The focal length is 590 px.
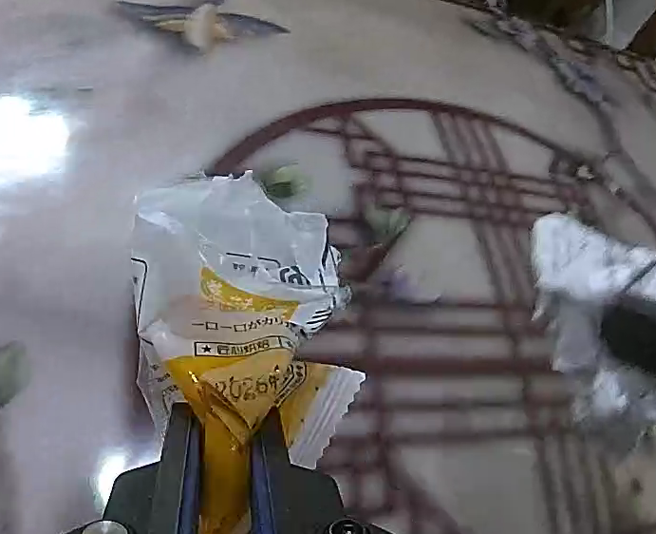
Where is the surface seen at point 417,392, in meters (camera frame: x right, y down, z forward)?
(0.044, 0.060, 0.276)

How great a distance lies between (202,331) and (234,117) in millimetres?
271

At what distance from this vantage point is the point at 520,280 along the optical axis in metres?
0.344

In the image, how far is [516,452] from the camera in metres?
0.273

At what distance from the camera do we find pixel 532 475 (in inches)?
10.54

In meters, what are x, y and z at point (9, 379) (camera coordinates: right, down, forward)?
(-0.134, 0.049, 0.217)

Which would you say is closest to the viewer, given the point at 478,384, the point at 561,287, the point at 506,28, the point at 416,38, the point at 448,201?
the point at 561,287

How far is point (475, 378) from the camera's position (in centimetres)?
29.1

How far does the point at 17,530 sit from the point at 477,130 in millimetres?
390

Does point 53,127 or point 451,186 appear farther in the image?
point 451,186

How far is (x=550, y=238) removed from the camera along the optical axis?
0.655 ft

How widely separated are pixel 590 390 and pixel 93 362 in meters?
0.198

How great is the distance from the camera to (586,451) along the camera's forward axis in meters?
0.286

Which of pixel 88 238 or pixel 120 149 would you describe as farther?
pixel 120 149

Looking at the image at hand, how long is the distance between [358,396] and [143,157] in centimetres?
17.6

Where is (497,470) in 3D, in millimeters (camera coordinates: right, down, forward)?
(86, 97, 264)

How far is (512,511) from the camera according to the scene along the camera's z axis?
9.96 inches

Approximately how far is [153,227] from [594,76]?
1.990 ft

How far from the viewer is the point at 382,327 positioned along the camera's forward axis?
0.293 m

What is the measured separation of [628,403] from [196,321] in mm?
145

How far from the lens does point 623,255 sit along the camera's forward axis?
179 mm

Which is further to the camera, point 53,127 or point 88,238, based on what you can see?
point 53,127

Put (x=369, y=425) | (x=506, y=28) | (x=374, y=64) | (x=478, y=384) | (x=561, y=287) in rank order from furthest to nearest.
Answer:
(x=506, y=28) > (x=374, y=64) > (x=478, y=384) > (x=369, y=425) > (x=561, y=287)
